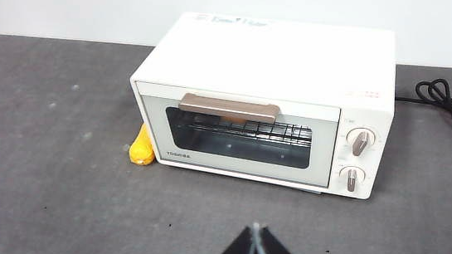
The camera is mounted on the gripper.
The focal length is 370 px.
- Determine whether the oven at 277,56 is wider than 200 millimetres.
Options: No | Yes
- Yes
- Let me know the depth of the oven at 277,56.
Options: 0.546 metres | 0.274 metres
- 0.546 metres
